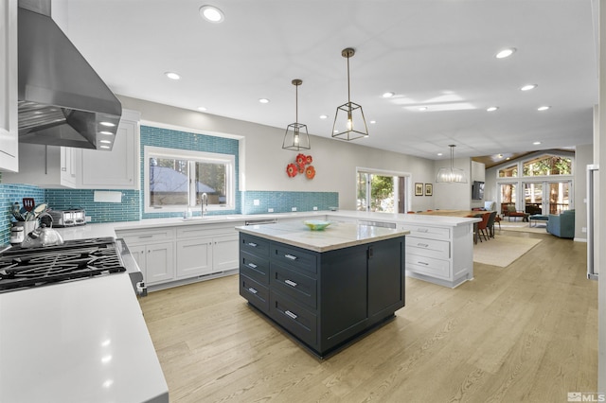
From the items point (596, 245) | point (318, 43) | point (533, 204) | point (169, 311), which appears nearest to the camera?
point (318, 43)

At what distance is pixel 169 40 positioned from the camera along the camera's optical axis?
2281 millimetres

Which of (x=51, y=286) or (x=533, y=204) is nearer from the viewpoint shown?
(x=51, y=286)

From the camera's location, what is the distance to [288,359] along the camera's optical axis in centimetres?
200

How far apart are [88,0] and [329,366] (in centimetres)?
311

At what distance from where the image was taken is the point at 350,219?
15.6 feet

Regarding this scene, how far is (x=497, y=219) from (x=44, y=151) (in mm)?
10759

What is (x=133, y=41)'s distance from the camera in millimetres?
2297

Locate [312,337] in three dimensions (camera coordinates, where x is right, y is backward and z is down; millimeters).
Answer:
(77, -2023, 1047)

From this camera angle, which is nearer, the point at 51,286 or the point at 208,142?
the point at 51,286

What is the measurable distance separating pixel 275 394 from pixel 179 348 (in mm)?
975

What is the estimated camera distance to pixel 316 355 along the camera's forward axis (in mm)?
2039

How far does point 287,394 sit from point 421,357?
42.7 inches

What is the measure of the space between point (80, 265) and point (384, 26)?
102 inches

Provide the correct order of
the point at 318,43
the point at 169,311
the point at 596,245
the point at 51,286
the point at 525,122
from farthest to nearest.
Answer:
1. the point at 525,122
2. the point at 596,245
3. the point at 169,311
4. the point at 318,43
5. the point at 51,286

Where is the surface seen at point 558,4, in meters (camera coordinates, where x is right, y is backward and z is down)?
(1.81, -1.86, -1.40)

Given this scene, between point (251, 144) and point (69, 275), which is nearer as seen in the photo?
point (69, 275)

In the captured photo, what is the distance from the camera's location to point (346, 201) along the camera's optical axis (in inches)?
253

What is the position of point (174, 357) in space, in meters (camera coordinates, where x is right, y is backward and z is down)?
(-1.00, -2.04, 1.21)

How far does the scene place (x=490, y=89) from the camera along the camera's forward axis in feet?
10.9

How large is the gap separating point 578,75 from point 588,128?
132 inches

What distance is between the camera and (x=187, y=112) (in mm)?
4051

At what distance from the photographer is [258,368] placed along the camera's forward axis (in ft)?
6.26
